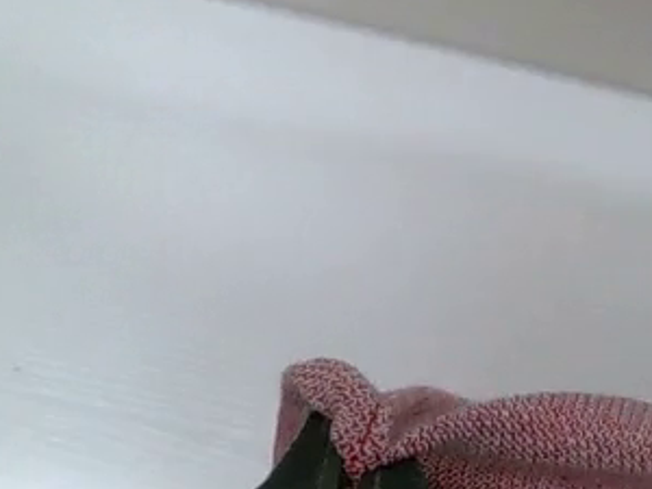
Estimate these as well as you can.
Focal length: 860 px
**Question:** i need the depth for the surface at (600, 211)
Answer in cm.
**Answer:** 49.4

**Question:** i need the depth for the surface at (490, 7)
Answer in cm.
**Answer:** 47.9

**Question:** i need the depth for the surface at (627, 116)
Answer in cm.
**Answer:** 51.8

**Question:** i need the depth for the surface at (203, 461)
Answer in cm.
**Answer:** 43.0

